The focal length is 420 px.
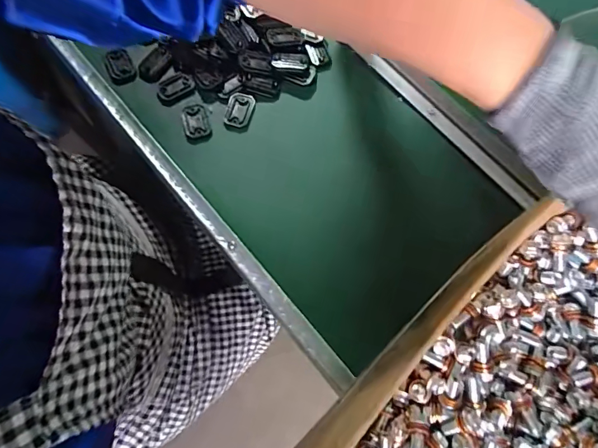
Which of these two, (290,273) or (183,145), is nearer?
(183,145)

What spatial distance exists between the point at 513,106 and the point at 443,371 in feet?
0.68

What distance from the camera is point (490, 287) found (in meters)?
0.33

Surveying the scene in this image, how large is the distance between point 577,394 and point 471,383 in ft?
0.28

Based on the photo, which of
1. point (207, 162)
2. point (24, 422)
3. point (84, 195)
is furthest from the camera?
point (207, 162)

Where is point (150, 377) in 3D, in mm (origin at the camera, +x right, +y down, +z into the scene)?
(-146, 152, 422)

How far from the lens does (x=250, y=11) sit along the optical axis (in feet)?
1.60

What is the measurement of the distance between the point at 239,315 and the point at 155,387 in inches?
5.23

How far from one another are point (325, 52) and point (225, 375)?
1.364 ft

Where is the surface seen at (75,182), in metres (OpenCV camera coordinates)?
(-0.133, -0.025, 0.259)

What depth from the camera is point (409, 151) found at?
18.34 inches

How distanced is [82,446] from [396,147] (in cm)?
39.0

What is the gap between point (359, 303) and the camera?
0.51 m

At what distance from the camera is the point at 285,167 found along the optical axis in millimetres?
502

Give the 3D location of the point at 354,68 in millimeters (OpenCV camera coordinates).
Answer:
(66, -184, 486)

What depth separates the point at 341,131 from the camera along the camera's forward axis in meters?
0.48

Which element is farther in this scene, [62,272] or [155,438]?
[155,438]

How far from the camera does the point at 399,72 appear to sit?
18.64 inches

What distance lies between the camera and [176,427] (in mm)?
495

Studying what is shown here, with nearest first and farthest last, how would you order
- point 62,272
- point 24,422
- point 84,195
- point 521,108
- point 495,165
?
point 521,108 → point 24,422 → point 62,272 → point 84,195 → point 495,165

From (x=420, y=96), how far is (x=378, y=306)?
0.25m

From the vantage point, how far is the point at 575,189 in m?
0.18

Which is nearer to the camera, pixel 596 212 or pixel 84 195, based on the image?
pixel 596 212
